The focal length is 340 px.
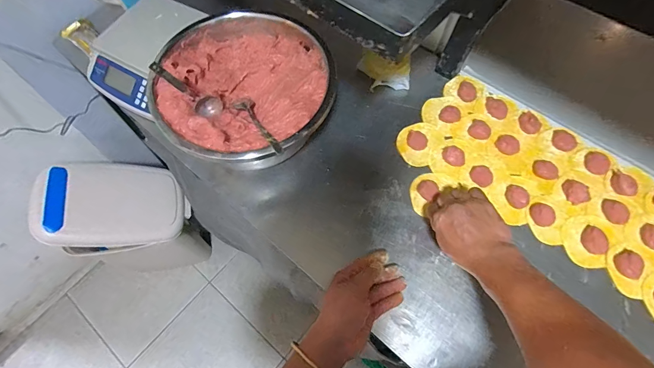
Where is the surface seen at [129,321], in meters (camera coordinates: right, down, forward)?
(-0.731, 0.505, 1.225)

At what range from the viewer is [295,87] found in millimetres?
550

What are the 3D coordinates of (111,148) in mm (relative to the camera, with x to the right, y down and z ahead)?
(-649, -106, 991)

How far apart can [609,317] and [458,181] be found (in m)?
0.27

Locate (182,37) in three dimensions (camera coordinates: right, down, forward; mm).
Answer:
(-243, -246, 560)

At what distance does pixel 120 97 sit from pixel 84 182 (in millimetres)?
281

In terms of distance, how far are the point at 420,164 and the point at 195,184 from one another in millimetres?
630

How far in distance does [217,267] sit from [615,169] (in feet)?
3.89

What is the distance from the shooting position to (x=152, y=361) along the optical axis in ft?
3.84

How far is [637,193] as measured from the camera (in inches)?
22.73

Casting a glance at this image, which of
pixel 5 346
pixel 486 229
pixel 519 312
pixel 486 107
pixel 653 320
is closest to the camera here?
pixel 519 312

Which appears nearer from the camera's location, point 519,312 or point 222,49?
point 519,312

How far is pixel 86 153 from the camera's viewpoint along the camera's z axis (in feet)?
3.11

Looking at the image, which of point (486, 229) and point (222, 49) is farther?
point (222, 49)

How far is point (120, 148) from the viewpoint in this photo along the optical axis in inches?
40.01

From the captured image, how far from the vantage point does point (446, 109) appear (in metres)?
0.65

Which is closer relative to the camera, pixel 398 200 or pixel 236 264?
pixel 398 200

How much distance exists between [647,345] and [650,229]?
173 millimetres

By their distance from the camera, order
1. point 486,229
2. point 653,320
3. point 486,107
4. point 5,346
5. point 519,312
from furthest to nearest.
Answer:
point 5,346 > point 486,107 > point 653,320 > point 486,229 > point 519,312

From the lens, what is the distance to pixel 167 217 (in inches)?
36.52

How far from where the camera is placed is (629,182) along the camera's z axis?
584 mm

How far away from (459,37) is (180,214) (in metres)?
0.81

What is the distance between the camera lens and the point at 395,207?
576 mm
